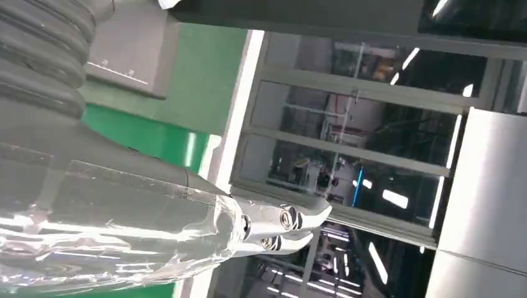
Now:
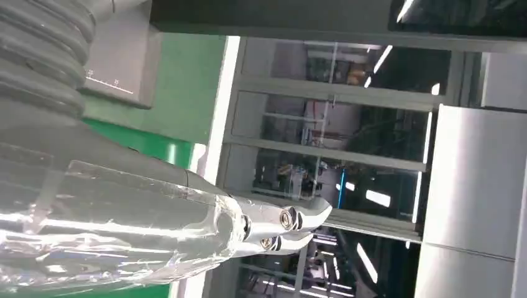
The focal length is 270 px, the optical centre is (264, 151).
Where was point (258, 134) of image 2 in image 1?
[277, 125]
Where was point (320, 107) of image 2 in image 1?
[343, 102]
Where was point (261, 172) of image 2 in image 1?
[278, 164]
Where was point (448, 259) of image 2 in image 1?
[464, 269]
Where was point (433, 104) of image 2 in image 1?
[463, 107]
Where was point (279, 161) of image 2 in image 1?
[296, 154]
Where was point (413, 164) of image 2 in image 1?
[436, 168]
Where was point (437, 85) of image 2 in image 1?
[470, 86]
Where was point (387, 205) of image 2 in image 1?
[404, 207]
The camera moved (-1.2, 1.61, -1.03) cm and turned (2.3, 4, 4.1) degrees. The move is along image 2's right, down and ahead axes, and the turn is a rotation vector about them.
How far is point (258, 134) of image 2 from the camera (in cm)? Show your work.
Match in image 1: (277, 125)
Lens distortion: small
Corrected for the turn = (277, 125) rotated by (-2.3, -4, -4.1) degrees = (257, 136)
Shift in y = 136 − 134 = 2 px, too small to triangulate
Depth ≈ 228.6 cm
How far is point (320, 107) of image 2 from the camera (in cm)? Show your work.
Match in image 1: (343, 102)
Lens distortion: small
Corrected for the turn = (343, 102) rotated by (-2.3, -4, -4.1) degrees = (319, 109)
Shift in y = 109 − 107 = 2 px, too small to triangulate
Depth ≈ 218.3 cm
